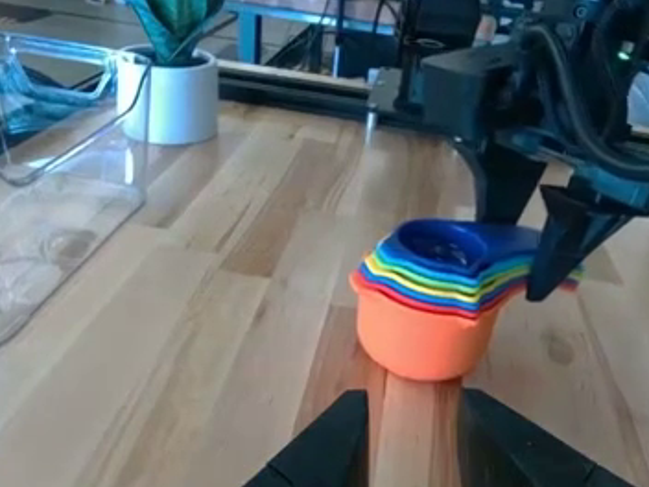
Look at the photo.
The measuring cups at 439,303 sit 0.199 m from the gripper's fingertips.
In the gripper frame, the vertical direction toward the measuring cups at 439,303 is down.
